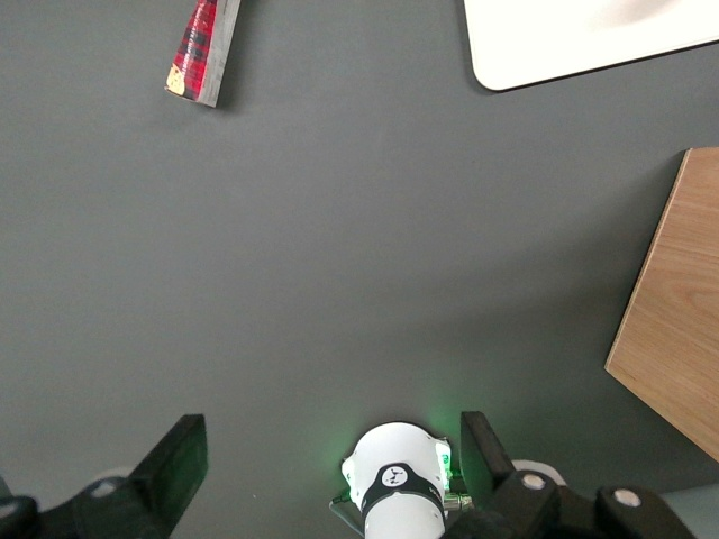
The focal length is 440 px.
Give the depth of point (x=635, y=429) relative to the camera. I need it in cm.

In this image, the depth of point (x=635, y=429) is roughly 73.8 centimetres.

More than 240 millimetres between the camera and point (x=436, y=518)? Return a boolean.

True

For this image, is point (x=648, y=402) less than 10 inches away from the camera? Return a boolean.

False

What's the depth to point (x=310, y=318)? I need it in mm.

The distance between the lens and point (x=310, y=318) is 672 millimetres.

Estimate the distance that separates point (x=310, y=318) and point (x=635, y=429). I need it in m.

A string stretched from point (x=310, y=318) to point (x=635, y=429) would measure 0.583 metres.

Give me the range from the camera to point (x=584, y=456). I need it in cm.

The camera sees point (x=584, y=456) at a depth of 75.4 centimetres.

